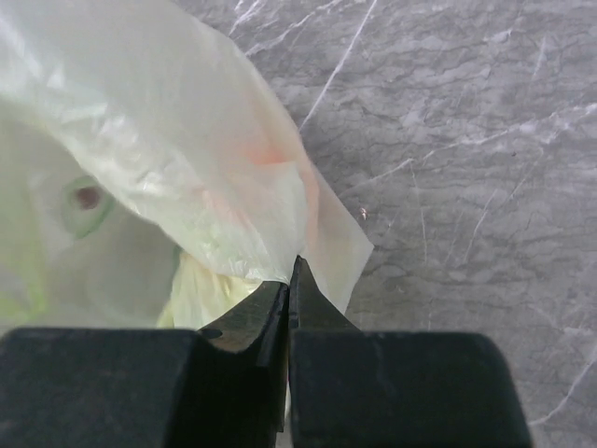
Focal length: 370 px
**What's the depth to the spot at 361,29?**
274 mm, roughly.

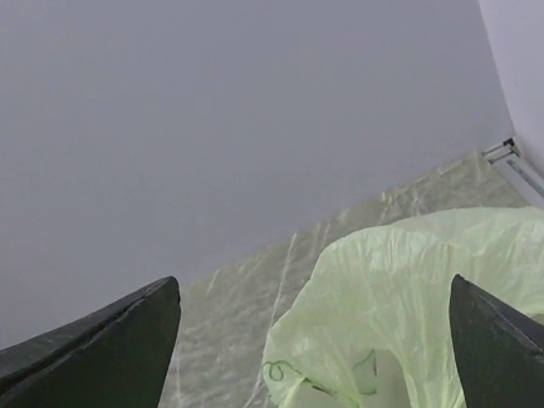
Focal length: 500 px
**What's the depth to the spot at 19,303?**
899 mm, roughly.

